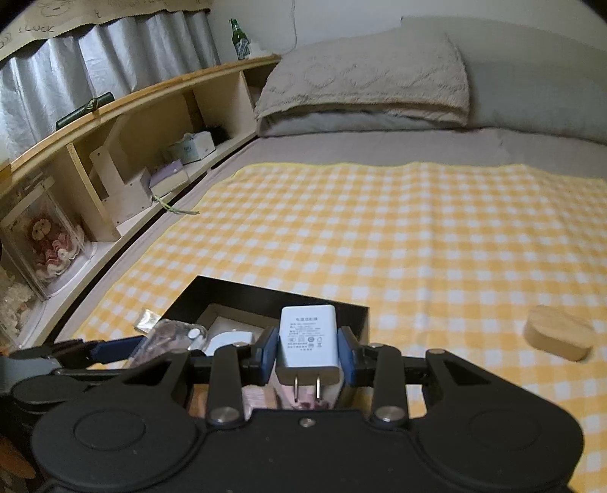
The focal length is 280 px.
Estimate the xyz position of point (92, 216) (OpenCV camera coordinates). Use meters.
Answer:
(-0.481, -0.103, 0.484)

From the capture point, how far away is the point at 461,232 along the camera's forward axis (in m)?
0.375

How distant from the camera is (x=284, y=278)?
0.387m

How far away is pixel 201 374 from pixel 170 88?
774mm

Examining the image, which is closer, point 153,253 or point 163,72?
point 153,253

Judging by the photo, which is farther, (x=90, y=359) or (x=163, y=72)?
(x=163, y=72)

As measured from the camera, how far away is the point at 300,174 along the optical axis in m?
0.633

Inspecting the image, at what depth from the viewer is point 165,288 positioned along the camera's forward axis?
39.8cm

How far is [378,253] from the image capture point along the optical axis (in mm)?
388

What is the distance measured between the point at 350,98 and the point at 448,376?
880 mm

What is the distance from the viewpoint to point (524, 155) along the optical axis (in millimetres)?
521

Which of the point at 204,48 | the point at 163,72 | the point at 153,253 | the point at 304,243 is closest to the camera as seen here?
the point at 304,243

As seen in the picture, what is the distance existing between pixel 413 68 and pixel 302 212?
59.2cm

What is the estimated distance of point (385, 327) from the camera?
291 mm

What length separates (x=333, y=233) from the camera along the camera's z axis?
44.8 cm

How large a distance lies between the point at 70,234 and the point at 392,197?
67.5cm

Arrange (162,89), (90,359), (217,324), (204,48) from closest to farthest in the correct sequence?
(90,359) < (217,324) < (162,89) < (204,48)

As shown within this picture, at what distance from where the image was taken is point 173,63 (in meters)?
0.851

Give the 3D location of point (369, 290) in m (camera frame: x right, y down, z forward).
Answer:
(0.073, 0.033, 0.339)

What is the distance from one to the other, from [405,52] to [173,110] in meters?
0.839

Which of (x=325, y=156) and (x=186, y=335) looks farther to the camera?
(x=325, y=156)

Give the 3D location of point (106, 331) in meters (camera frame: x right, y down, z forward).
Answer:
(-0.310, 0.104, 0.340)

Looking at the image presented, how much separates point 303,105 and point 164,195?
519 millimetres
